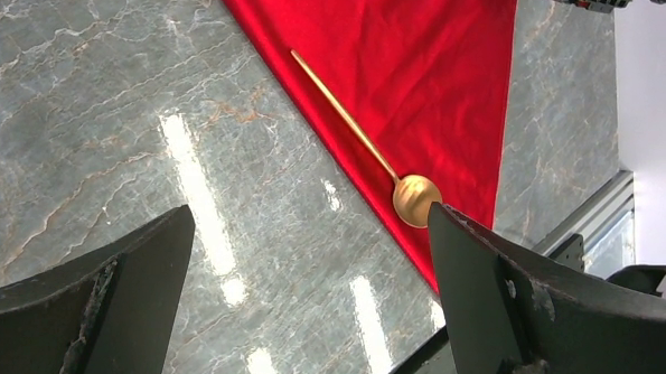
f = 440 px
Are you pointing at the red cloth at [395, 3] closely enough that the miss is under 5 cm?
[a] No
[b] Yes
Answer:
[a] No
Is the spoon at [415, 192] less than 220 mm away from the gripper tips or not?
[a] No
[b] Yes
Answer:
[a] No
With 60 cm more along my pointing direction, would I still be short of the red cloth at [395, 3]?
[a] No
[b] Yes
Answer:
[a] No
